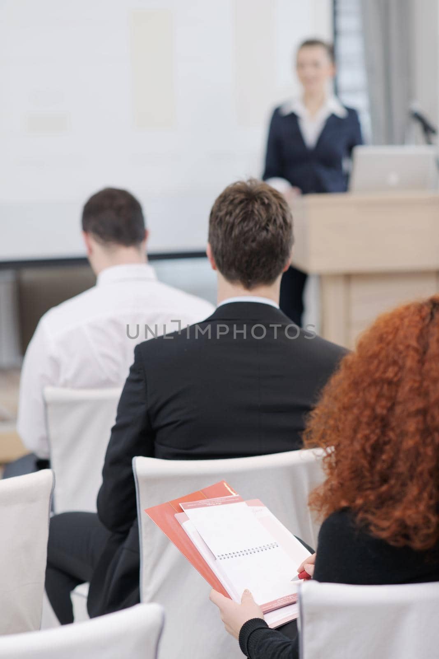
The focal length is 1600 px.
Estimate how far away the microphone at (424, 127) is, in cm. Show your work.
Edge pixels: (411, 107), (434, 143)
True size across the view ≈ 15.0 cm
Size in pixels = sqrt((434 - 411)^2 + (143 - 107)^2) = 43 px
Distance = focal length * true size / size in pixels = 1600 * 15.0 / 43 = 558.1 cm
